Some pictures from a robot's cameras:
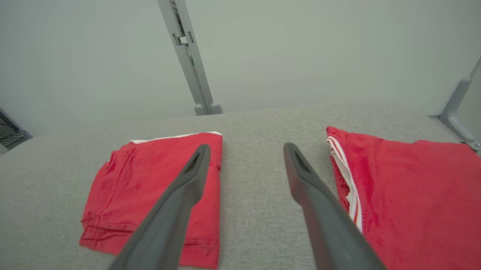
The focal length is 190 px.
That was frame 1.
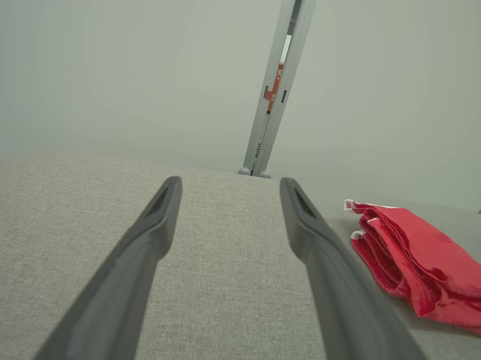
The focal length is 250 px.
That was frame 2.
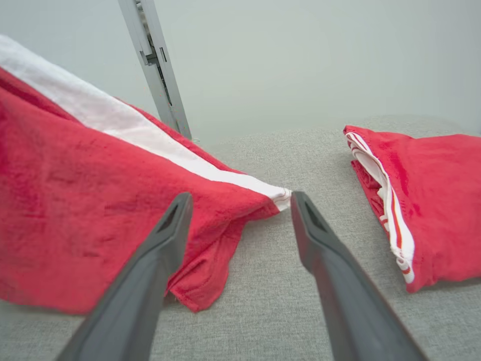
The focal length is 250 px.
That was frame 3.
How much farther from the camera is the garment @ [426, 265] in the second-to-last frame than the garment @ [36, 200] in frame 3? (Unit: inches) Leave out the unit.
3.1
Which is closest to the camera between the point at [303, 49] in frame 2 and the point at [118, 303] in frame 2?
point at [118, 303] in frame 2
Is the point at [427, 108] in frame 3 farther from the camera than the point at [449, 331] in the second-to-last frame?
yes
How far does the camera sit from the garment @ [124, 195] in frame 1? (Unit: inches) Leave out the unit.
9.0
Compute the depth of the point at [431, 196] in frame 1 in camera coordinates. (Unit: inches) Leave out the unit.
7.4
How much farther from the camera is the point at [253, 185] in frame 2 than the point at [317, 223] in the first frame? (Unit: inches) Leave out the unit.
14.9
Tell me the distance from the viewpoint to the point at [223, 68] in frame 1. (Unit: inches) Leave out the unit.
25.8
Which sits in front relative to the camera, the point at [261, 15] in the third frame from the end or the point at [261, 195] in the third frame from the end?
point at [261, 195] in the third frame from the end
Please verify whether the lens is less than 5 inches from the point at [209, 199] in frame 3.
no
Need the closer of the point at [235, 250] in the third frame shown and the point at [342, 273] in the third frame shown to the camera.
point at [342, 273] in the third frame shown
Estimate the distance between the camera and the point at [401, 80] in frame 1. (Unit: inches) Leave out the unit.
24.9
